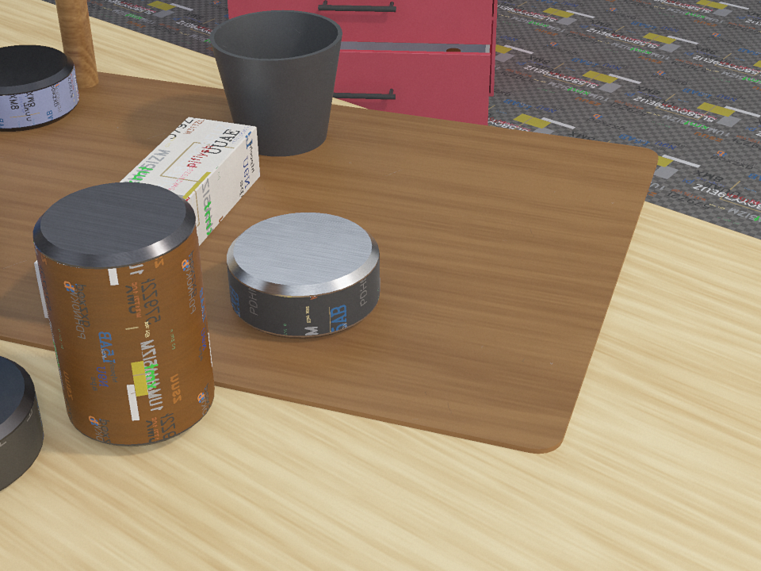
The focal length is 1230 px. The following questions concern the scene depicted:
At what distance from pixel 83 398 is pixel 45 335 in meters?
0.107

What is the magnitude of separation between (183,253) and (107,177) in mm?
294

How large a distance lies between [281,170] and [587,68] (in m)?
2.007

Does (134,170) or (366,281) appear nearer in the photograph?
(366,281)

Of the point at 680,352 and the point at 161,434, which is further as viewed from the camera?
the point at 680,352

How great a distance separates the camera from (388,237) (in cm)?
76.0

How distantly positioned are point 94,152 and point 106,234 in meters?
0.324

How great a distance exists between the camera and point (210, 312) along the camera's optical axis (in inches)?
27.32

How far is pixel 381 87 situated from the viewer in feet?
7.986

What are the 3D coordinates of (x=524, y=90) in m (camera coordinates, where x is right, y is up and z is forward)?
(0.308, 0.418, 2.638)

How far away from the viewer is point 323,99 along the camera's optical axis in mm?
839

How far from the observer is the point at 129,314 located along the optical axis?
0.553 m

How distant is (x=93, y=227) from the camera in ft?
1.831

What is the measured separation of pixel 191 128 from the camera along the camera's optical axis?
80.5 centimetres

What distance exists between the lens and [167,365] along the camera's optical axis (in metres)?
0.576

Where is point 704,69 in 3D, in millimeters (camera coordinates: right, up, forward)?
(714, 476, 2717)

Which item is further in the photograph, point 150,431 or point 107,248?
point 150,431

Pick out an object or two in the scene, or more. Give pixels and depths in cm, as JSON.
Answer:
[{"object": "can", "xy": [304, 275], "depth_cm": 66.0}]
